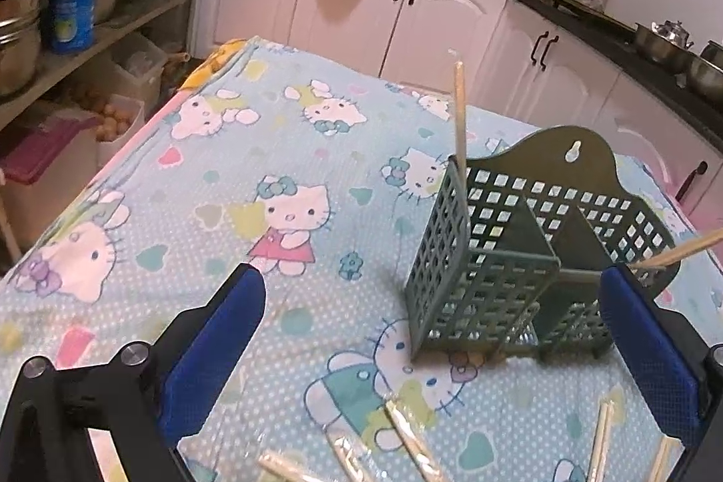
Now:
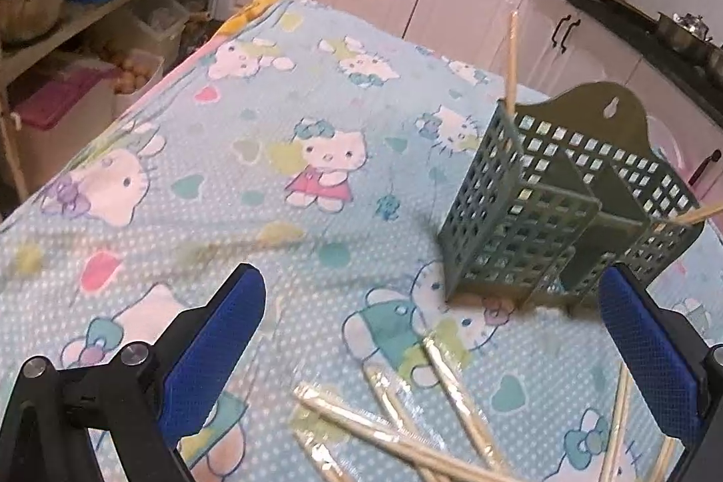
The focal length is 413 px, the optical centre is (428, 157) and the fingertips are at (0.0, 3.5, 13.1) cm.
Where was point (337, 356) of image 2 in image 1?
[300, 424]
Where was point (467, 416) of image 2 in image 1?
[432, 476]
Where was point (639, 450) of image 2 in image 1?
out of view
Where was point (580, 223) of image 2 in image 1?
[540, 282]
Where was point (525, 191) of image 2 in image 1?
[479, 256]
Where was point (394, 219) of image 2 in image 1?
[357, 278]
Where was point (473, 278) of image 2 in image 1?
[438, 336]
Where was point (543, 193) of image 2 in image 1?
[497, 258]
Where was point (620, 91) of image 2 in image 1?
[583, 134]
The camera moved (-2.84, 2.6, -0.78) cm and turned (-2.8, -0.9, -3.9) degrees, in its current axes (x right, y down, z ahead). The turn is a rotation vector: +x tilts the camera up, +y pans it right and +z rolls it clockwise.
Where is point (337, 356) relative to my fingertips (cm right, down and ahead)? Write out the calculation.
Match in image 1: (300, 424)
Lens distortion: too large to triangulate
Estimated depth ≈ 20.4 cm
Right of the camera ≈ -5.0 cm
Down from the camera ≈ 10.9 cm
From the fingertips = (right, down, depth) − fingertips = (-5.0, 10.9, 20.4) − (0.0, 3.5, 13.1) = (-5.0, 7.4, 7.3) cm
Between the fingers? no
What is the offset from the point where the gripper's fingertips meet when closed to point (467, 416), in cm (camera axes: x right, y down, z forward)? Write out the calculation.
Match in image 1: (432, 476)
Lens distortion: too large to triangulate
Estimated depth ≈ 19.8 cm
Right of the camera ≈ 2.2 cm
Down from the camera ≈ 14.5 cm
From the fingertips = (right, down, depth) − fingertips = (2.2, 14.5, 19.8) − (0.0, 3.5, 13.1) = (2.2, 11.0, 6.7) cm
Between the fingers? no
